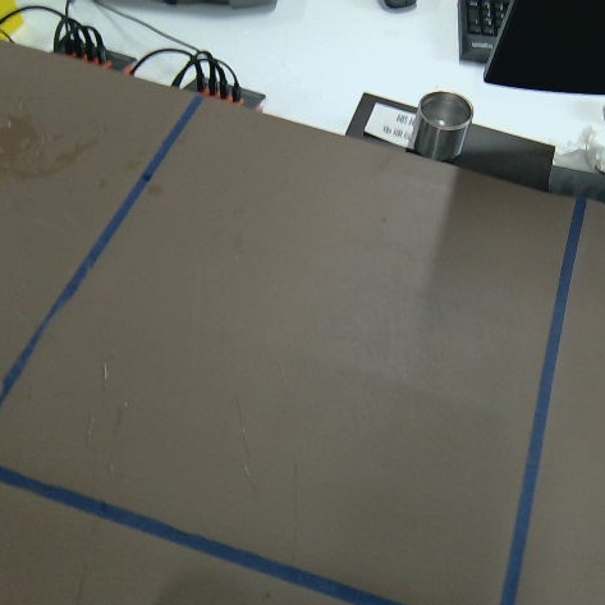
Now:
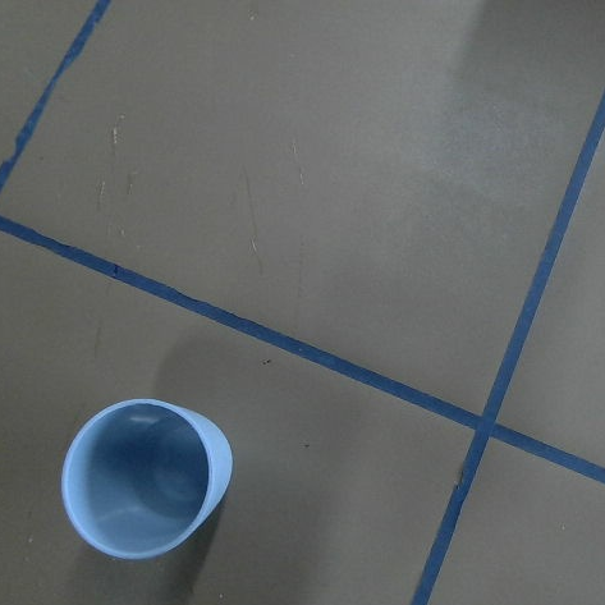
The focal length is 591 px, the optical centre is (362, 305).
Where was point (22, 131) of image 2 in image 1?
[11, 370]
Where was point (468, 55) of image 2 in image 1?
[433, 279]
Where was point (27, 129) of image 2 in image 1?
[16, 369]
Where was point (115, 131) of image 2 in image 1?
[107, 365]
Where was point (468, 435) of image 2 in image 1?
out of view
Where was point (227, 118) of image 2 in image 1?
[216, 346]
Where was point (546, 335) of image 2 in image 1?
[545, 540]
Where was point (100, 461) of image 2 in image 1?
out of view
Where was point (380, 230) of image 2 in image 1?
[371, 445]
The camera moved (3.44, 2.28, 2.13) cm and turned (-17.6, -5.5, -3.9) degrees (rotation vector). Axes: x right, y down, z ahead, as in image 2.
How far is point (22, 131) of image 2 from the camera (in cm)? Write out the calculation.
Match in image 1: (11, 370)
Lens distortion: small
Corrected for the turn = (11, 370) rotated by (17.6, 5.5, 3.9) degrees = (81, 166)
Parallax in x = 81 - 22 = 59 px
Pixels from centre = 81 - 362 = -281 px
Depth = (focal length × move right - pixels from centre × move ahead) / parallax = (591 × 3.44 - (-281) × 2.13) / 59 = (2033.04 - (-598.53)) / 59 = 2631.57 / 59 = 44.6 cm
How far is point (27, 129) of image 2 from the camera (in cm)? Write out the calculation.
Match in image 1: (16, 369)
Lens distortion: small
Corrected for the turn = (16, 369) rotated by (17.6, 5.5, 3.9) degrees = (85, 166)
Parallax in x = 85 - 27 = 58 px
Pixels from centre = 85 - 362 = -277 px
Depth = (focal length × move right - pixels from centre × move ahead) / parallax = (591 × 3.44 - (-277) × 2.13) / 58 = (2033.04 - (-590.01)) / 58 = 2623.05 / 58 = 45.2 cm
